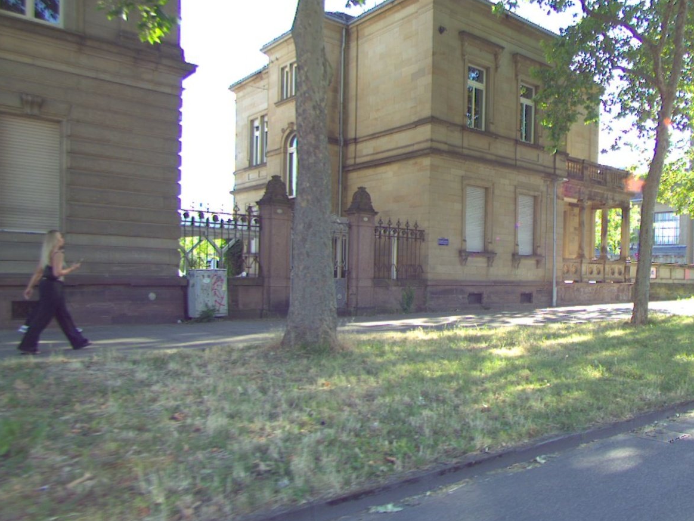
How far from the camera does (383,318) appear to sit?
47.5 ft

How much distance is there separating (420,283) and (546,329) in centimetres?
565

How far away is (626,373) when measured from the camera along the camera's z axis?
26.9 feet

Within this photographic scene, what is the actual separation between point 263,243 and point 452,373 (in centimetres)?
820

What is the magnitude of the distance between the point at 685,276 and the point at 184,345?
26.5 meters

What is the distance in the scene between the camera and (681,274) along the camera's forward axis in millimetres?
27479

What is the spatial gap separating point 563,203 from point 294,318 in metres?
19.0

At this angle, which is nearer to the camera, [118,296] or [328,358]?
[328,358]

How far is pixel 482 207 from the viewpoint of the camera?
1909 centimetres

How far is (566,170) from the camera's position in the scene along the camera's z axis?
70.2ft

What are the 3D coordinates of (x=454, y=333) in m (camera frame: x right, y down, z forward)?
(2.02, 1.32, 10.89)

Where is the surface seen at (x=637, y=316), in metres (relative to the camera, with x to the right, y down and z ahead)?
(7.58, 1.39, 14.66)

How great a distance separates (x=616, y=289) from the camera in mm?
23528

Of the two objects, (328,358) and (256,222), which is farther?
(256,222)

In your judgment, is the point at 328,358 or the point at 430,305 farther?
the point at 430,305

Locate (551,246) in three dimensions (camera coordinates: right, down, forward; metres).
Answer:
(7.47, -0.52, 20.92)

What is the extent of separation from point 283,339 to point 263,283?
6157 millimetres

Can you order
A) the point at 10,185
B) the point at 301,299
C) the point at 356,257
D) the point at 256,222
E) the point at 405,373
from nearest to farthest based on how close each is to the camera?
the point at 405,373, the point at 301,299, the point at 10,185, the point at 256,222, the point at 356,257

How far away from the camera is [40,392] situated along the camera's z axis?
20.0 ft

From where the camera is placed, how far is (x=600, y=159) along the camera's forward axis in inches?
1026

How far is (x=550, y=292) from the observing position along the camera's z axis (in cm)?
2090

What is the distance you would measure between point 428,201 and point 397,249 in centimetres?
192

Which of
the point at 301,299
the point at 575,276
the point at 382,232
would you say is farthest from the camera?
the point at 575,276
